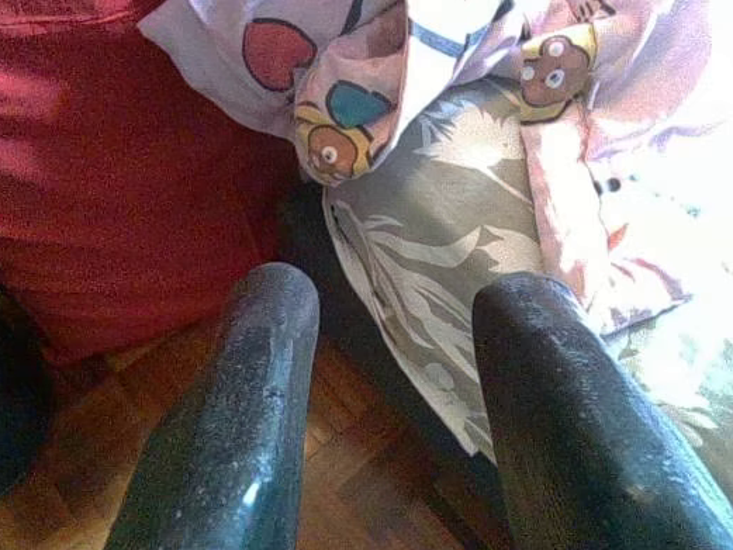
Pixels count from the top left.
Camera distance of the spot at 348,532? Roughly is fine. Approximately 658 mm
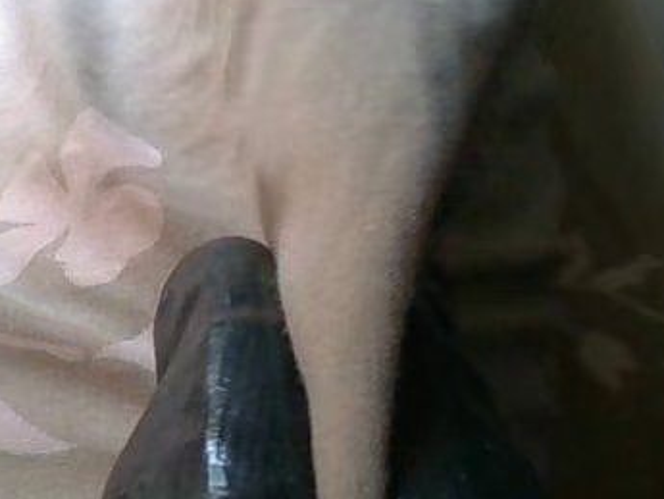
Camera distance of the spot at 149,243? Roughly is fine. Approximately 107 mm
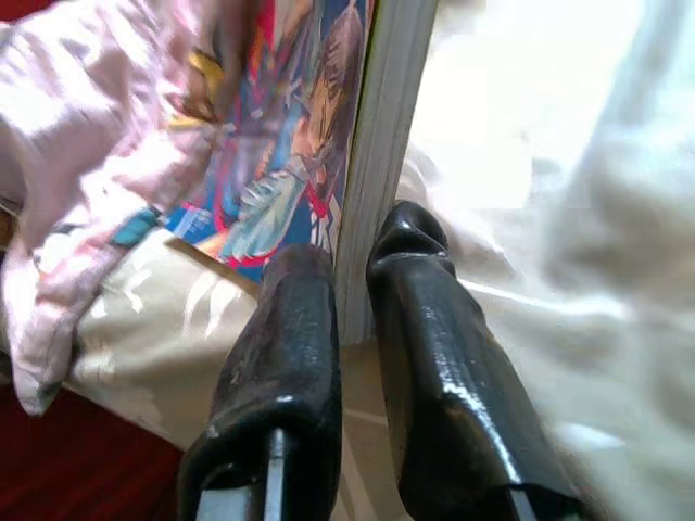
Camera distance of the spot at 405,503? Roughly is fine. Approximately 68 mm
